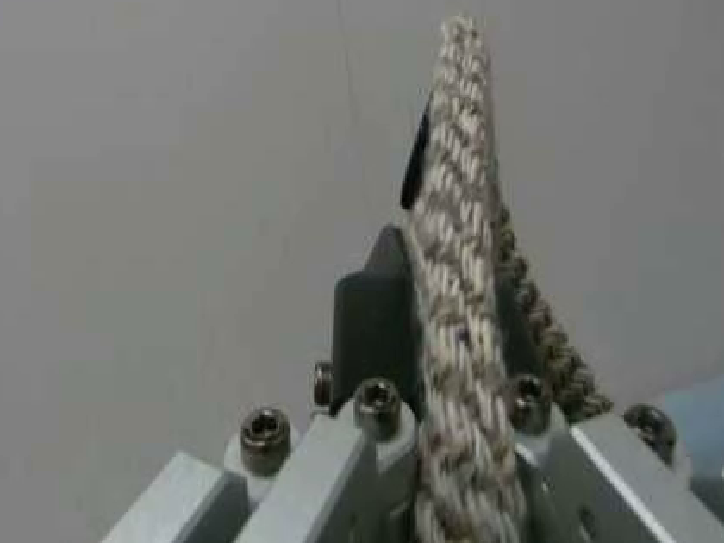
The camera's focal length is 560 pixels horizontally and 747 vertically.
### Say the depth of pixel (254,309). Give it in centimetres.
The depth is 66.9 centimeters.

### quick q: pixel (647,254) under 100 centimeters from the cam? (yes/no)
yes

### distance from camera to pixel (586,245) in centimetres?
Roughly 74.6 centimeters from the viewpoint.

